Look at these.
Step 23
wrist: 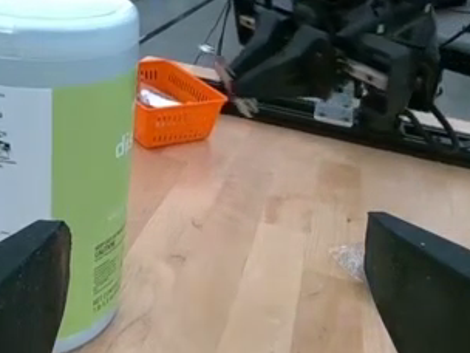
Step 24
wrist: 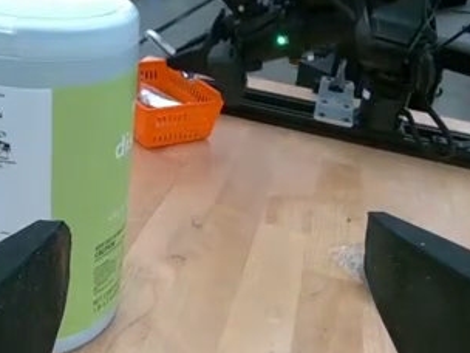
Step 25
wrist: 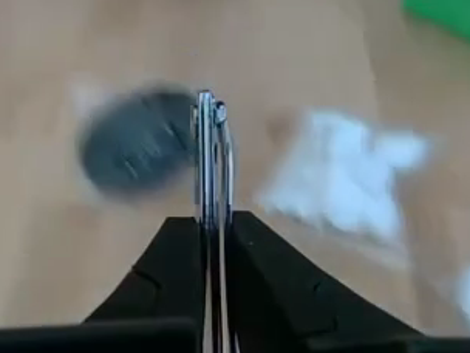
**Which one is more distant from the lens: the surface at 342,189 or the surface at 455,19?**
surface at 455,19

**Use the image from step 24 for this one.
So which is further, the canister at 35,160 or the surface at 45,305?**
canister at 35,160

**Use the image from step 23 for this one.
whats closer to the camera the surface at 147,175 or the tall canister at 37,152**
tall canister at 37,152

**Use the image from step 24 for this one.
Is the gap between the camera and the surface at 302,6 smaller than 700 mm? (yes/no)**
yes

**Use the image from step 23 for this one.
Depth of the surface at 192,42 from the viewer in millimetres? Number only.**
3541

